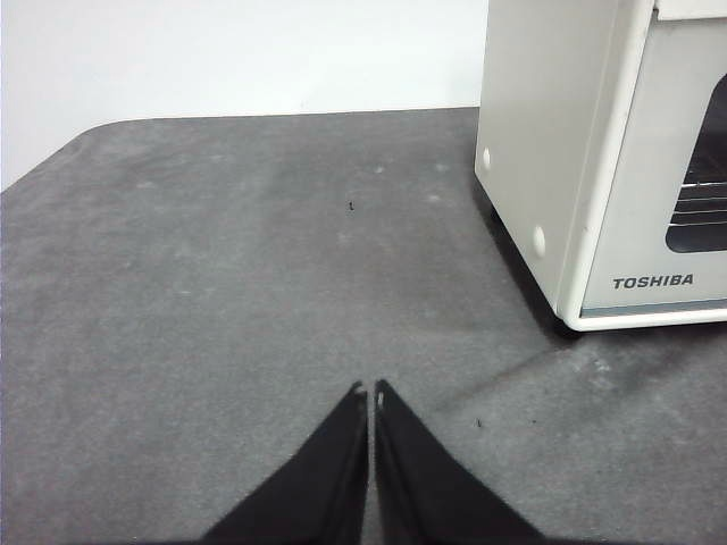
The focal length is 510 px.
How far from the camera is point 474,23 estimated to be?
0.63 metres

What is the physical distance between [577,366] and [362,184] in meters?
0.28

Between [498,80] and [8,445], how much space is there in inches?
14.07

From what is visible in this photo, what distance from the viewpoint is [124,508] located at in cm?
22.3

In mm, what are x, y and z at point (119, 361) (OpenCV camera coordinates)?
(-146, 52, 301)

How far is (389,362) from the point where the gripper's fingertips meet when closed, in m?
0.16

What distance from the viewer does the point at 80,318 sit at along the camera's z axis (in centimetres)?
33.6

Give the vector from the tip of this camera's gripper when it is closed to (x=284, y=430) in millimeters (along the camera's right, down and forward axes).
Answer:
(-43, 51, 122)

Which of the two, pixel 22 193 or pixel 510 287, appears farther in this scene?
pixel 22 193

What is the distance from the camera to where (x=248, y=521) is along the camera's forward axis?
6.8 centimetres

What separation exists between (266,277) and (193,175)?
8.61 inches

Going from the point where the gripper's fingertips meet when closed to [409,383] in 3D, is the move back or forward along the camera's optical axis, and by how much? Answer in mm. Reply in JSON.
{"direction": "forward", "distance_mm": 146}

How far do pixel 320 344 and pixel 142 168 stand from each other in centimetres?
35.7

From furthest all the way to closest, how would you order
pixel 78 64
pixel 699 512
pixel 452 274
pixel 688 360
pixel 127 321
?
pixel 78 64
pixel 452 274
pixel 127 321
pixel 688 360
pixel 699 512

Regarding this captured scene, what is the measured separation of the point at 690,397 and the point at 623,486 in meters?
0.07

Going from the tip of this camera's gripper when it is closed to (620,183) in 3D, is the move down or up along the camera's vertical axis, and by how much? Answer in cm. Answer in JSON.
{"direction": "up", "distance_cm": 6.6}

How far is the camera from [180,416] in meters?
0.27

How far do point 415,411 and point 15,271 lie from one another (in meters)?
0.32

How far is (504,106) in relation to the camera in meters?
0.34

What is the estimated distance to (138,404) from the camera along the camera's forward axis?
0.894 feet

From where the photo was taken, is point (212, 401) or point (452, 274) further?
point (452, 274)

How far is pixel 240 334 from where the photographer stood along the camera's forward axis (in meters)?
0.32

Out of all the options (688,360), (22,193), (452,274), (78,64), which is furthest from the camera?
(78,64)

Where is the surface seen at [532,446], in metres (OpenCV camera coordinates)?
(0.074, 0.081, 0.241)

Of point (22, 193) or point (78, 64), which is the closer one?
point (22, 193)

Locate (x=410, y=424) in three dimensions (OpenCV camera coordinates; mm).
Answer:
(7, 28, 95)

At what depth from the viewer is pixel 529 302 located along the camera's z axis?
0.33 m
